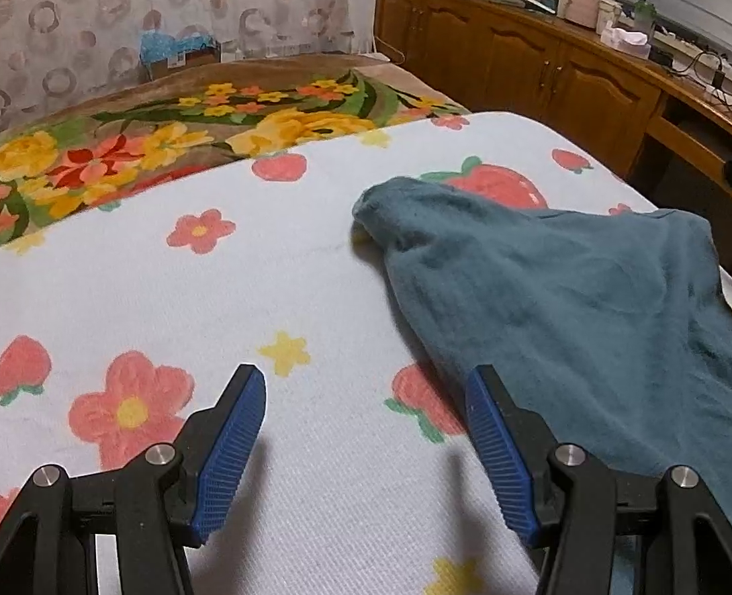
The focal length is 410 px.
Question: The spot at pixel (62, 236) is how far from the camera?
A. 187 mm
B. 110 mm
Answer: A.

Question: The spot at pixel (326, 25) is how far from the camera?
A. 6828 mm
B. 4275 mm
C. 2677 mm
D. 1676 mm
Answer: D.

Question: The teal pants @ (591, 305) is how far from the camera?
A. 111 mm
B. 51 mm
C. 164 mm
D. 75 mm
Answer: C.

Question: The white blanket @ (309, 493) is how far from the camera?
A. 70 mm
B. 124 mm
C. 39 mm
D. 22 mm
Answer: B.

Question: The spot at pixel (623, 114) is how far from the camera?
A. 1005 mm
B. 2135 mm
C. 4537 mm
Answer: A.

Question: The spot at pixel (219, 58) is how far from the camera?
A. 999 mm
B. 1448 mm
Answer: B.

